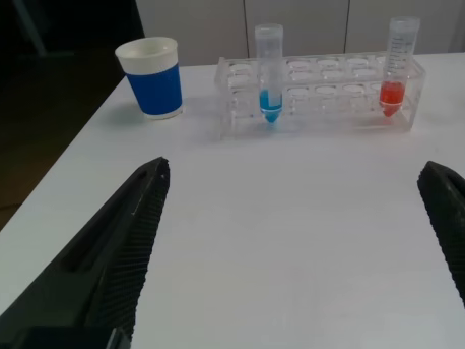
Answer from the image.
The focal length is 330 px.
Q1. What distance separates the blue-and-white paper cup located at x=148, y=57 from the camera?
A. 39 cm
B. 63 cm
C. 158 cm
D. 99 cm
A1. A

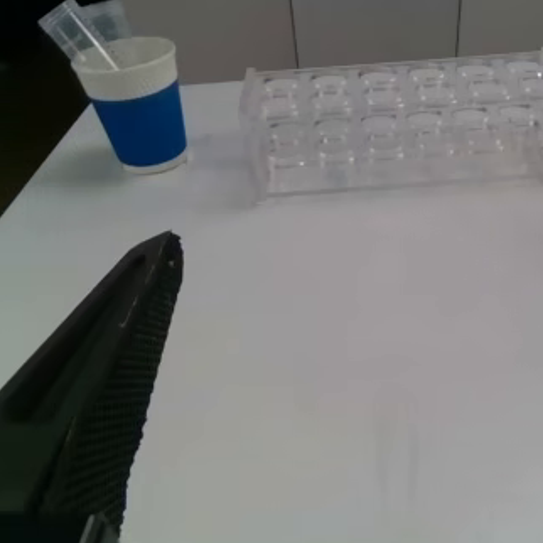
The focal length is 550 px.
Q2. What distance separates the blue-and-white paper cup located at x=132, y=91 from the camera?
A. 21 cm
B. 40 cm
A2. B

